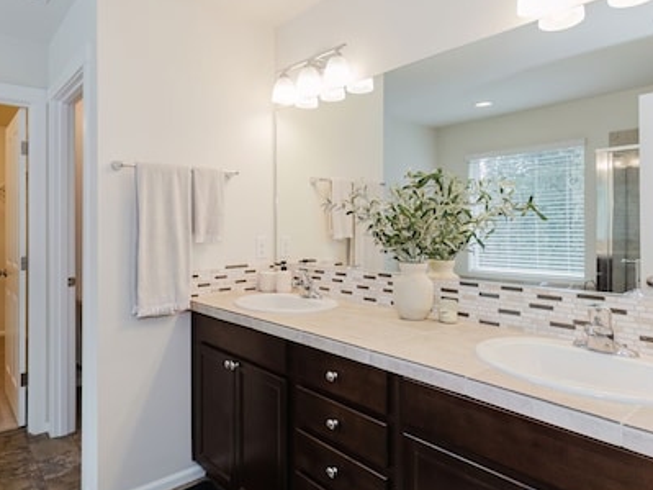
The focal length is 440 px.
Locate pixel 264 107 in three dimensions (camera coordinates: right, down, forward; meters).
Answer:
(-0.37, -0.80, 2.49)

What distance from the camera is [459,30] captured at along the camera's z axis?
68.8 inches

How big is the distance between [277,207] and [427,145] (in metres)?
0.98

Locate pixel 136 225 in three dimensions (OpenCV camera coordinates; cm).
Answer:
(-88, -9, 194)

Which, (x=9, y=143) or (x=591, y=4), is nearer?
(x=591, y=4)

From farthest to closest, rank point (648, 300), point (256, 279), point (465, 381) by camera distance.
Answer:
point (256, 279) → point (648, 300) → point (465, 381)

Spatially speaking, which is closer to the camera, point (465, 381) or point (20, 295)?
point (465, 381)

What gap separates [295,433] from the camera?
1.64 m

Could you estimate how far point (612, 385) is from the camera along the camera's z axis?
52.4 inches

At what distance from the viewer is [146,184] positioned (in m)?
1.93

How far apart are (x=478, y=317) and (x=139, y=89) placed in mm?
1771

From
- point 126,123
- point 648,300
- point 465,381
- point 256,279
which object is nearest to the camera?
point 465,381

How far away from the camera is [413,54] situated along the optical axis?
1902 millimetres

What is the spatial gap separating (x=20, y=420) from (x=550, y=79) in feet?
11.1

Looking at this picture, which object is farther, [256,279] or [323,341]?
[256,279]

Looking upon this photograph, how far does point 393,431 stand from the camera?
4.34 feet

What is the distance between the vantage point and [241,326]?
1858mm

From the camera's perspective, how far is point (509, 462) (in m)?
1.09

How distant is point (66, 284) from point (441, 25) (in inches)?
97.0

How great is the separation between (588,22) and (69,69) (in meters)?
2.28

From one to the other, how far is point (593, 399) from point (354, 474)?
2.42ft

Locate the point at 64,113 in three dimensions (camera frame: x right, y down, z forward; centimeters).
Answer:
(-162, -81, 251)

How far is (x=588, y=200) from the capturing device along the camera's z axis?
5.08 feet
